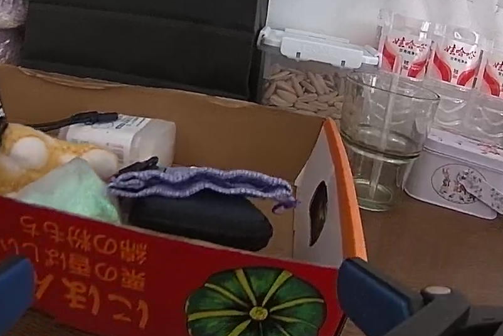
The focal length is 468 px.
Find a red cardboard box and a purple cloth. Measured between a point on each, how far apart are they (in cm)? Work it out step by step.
Red cardboard box: pixel (60, 230), depth ~ 19.0 cm
Purple cloth: pixel (199, 184), depth ~ 22.2 cm
Gap in the image plane ~ 6.1 cm
Depth gap = 22.2 - 19.0 = 3.2 cm
Straight-line distance = sqrt(gap in the image plane**2 + depth gap**2) = sqrt(6.1**2 + 3.2**2) = 6.9 cm
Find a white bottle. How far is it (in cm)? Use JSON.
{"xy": [123, 136], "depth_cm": 35.5}
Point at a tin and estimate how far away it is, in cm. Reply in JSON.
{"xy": [462, 174], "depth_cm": 38.6}
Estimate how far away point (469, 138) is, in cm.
41.6
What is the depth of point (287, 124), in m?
0.382
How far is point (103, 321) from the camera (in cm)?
20.6
